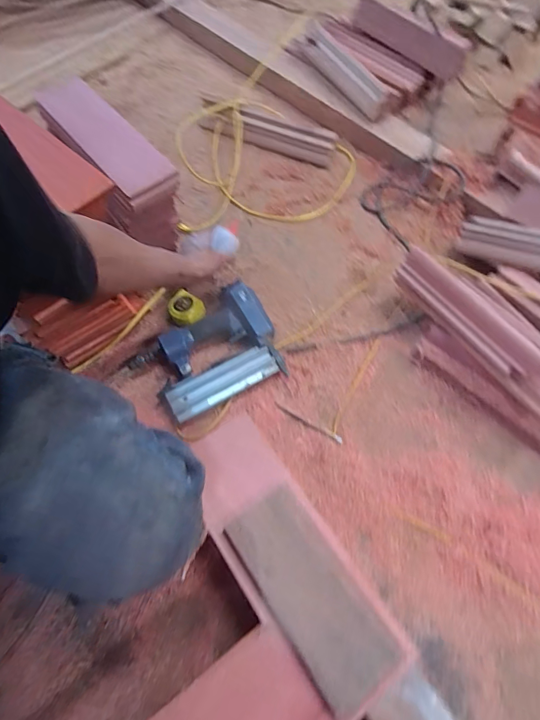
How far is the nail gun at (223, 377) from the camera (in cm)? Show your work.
Edge pixels: (161, 400), (270, 319)
True size ≈ 25.1 cm
Size in the image = sqrt((270 - 161)^2 + (400 - 319)^2) = 136 px
Focal length ≈ 390 px
Depth = focal length * true size / size in the image = 390 * 25.1 / 136 = 72.0 cm
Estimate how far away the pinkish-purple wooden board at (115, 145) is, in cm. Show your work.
Edge pixels: (48, 88), (156, 187)
True size ≈ 25.7 cm
Size in the image = sqrt((156 - 48)^2 + (187 - 88)^2) = 147 px
Depth = focal length * true size / size in the image = 390 * 25.7 / 147 = 68.2 cm
